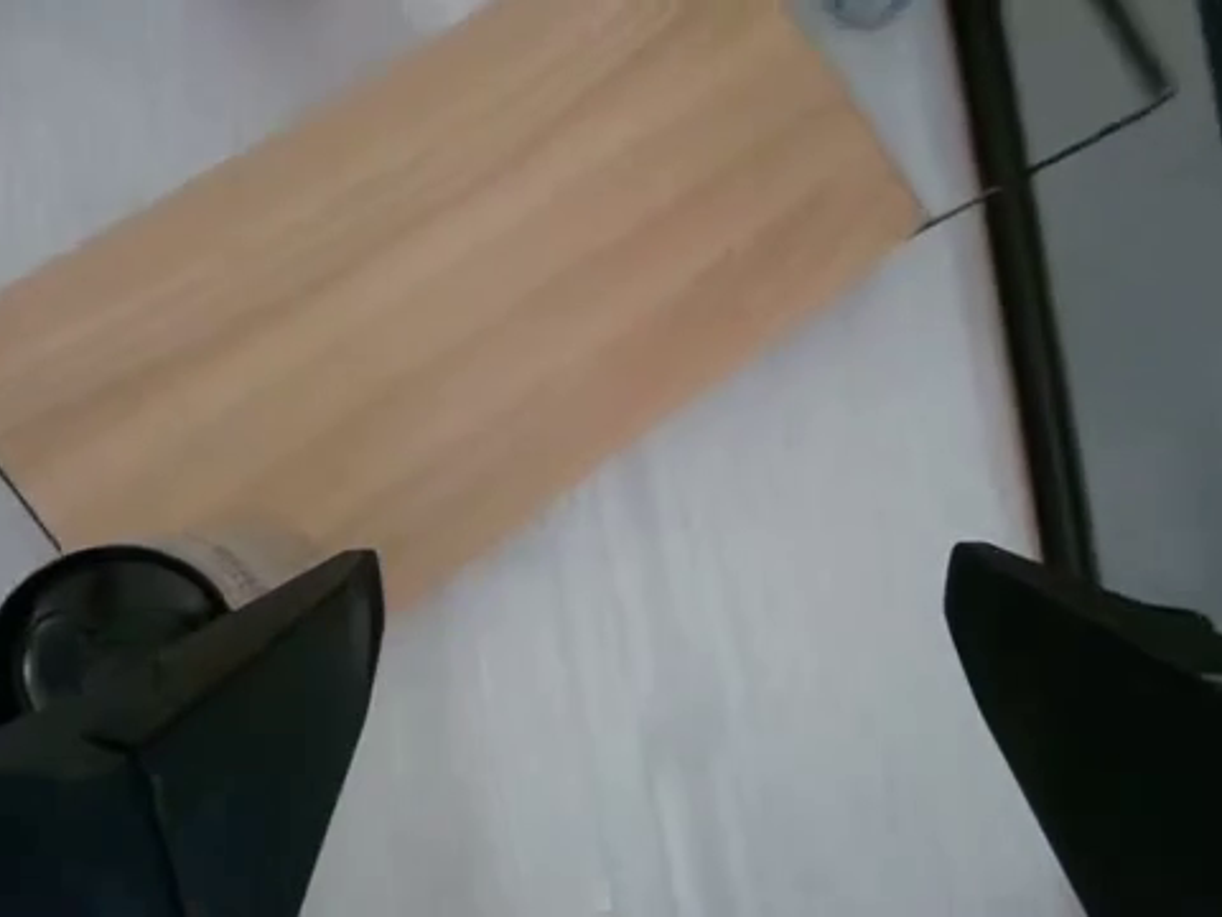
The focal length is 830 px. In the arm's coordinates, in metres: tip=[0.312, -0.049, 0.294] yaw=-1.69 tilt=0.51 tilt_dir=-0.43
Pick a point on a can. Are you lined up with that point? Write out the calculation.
Can: pixel (95, 638)
Going straight down, the gripper lands at: (500, 572)
Error right in the image ≈ -0.107 m
Error up in the image ≈ -0.013 m
Image right, in the arm's axes = (cos(yaw), sin(yaw)) = (cos(-1.69), sin(-1.69)) = (-0.119, -0.993)
Image up, in the arm's axes = (-sin(yaw), cos(yaw)) = (0.993, -0.119)
Move = error right × image right + error up × image up = -0.107 × (-0.119, -0.993) + (-0.013) × (0.993, -0.119) = (0.000, 0.108) m
New position = tip + move = (0.312, -0.049) + (0.000, 0.108) = (0.312, 0.059) m
Distance to move = √(0.000² + 0.108²) = 0.108 m
Lined up (within 0.02 m)? 0.108 ≥ 0.02, so no
